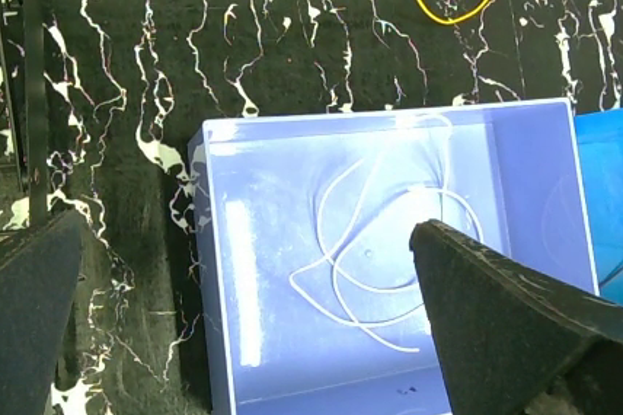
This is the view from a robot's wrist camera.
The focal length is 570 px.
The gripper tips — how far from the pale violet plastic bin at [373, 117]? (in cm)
17.5 cm
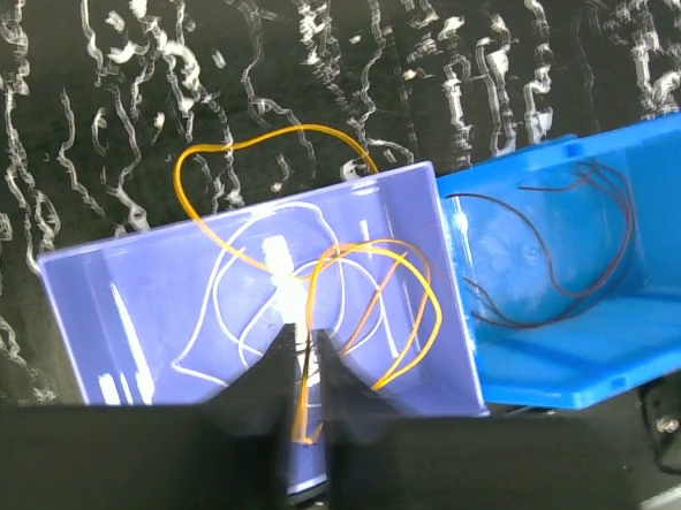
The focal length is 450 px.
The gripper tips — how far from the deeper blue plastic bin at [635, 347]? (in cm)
25.8 cm
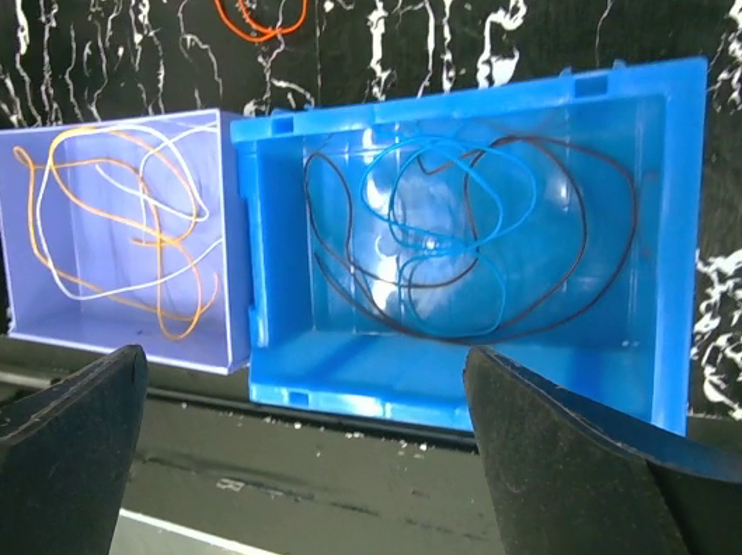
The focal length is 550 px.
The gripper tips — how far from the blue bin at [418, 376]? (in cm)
16.1 cm
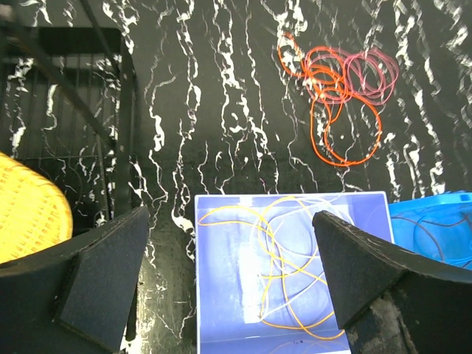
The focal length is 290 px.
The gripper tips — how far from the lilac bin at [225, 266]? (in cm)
22.5 cm
